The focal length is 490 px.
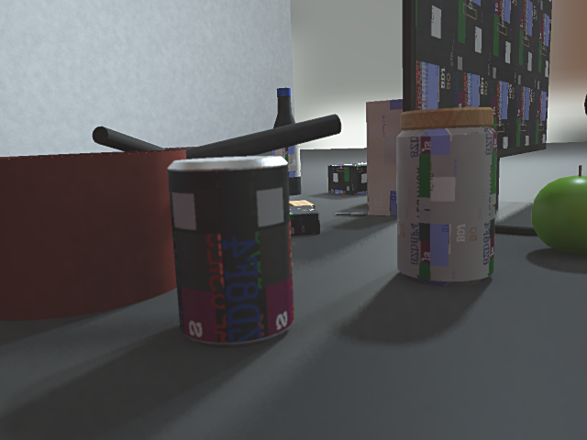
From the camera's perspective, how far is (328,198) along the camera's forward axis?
1001 mm

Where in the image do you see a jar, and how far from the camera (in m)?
(446, 195), 0.375 m

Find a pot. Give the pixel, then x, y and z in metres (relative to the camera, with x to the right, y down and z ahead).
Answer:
[103, 223], at (-0.138, 0.002, 0.358)

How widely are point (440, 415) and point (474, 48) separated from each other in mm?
468

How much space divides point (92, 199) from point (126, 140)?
11.92 inches

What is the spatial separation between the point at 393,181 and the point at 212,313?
50.4 centimetres

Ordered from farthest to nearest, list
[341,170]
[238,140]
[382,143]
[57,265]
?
[341,170], [382,143], [238,140], [57,265]

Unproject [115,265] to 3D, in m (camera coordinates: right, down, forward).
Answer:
(-0.133, 0.034, 0.367)

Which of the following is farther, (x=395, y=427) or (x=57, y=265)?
(x=57, y=265)

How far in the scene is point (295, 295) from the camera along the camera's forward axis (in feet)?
1.26

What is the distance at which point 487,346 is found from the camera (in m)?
0.28

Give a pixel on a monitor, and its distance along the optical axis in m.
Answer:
[483,73], 0.592 m

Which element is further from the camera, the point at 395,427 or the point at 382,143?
the point at 382,143

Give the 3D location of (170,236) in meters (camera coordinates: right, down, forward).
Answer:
(-0.102, 0.014, 0.407)

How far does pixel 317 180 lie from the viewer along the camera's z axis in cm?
145.8

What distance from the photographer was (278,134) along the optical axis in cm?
49.4

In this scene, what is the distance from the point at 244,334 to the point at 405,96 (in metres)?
0.27

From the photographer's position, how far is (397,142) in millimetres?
406

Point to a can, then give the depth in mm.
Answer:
(232, 248), 278 mm

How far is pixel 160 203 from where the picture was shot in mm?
393

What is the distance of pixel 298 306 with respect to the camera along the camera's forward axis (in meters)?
0.36
